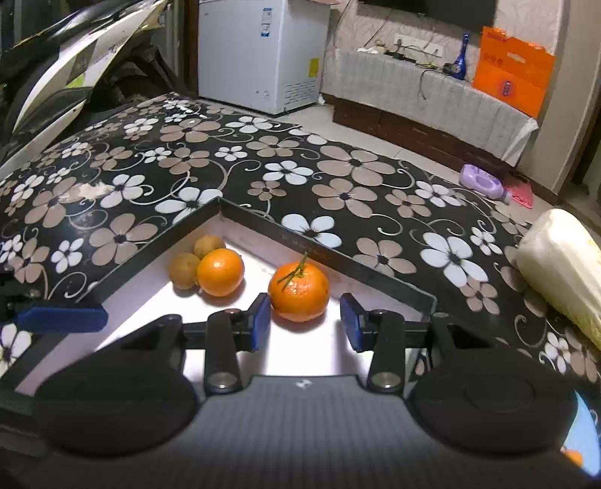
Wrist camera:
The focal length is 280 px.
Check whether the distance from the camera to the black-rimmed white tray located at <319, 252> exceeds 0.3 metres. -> No.
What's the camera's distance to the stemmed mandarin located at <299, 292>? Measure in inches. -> Roughly 6.3 inches.
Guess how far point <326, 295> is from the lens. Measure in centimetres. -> Roughly 16.9 centimetres.
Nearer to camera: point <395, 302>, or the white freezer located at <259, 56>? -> Point <395, 302>.
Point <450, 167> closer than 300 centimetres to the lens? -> Yes.
